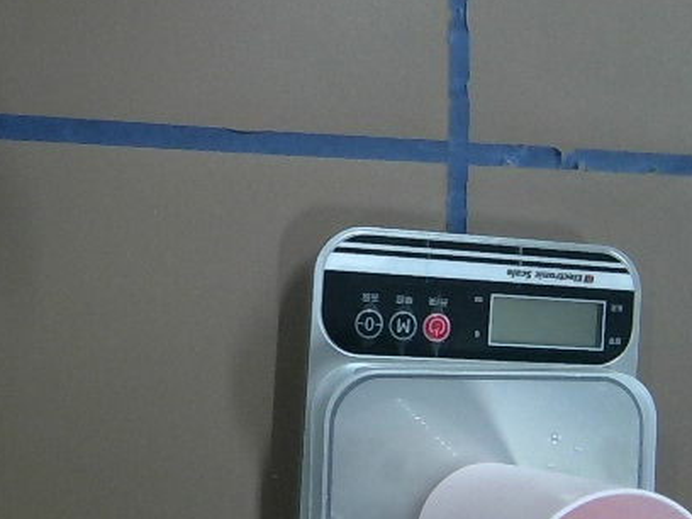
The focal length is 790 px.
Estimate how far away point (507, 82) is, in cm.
35.1
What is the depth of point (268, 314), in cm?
32.8
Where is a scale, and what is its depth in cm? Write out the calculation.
Location: (463, 350)
Opposite edges: (302, 452), (651, 473)
Size in the image = √((651 − 302)² + (473 − 452)²) = 350 px
True size ≈ 14.7 cm
Depth = focal length × true size ÷ size in the image = 790 × 14.7 ÷ 350 = 33.2 cm
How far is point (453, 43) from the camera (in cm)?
34.5
